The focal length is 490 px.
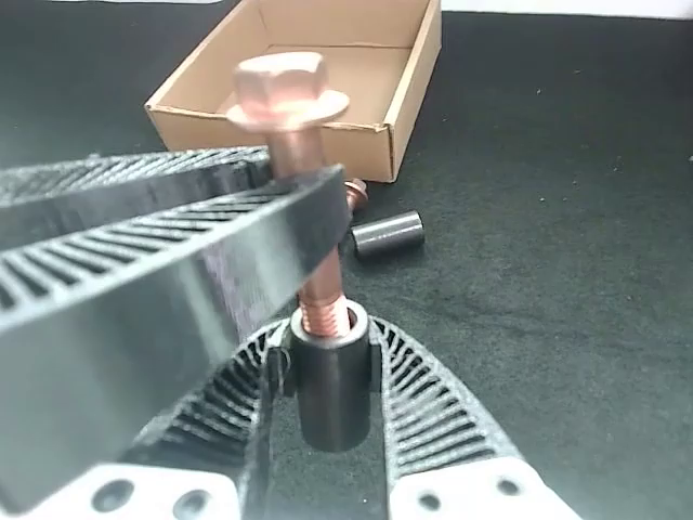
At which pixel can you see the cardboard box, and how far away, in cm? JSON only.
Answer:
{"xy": [406, 103], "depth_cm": 29.9}

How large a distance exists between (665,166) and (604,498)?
0.647 feet

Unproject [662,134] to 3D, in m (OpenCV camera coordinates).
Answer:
(0.196, -0.072, 0.301)

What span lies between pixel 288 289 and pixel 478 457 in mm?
42

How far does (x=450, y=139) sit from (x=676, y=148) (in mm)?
131

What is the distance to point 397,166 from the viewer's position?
0.991ft

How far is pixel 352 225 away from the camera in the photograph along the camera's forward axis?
281 millimetres

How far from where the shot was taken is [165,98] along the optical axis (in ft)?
1.05

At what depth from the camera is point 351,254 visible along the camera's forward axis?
269mm

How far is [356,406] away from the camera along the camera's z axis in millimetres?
124

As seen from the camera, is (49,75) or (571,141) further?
(49,75)

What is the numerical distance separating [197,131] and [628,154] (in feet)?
0.85

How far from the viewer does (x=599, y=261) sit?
24.5cm

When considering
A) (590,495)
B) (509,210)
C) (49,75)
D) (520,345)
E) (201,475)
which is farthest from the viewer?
(49,75)

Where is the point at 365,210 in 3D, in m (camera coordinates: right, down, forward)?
(0.014, -0.025, 0.289)

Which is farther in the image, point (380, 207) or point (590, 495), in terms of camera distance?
point (380, 207)

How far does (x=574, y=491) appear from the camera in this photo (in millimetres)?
178

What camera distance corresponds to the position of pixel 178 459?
7.9 centimetres
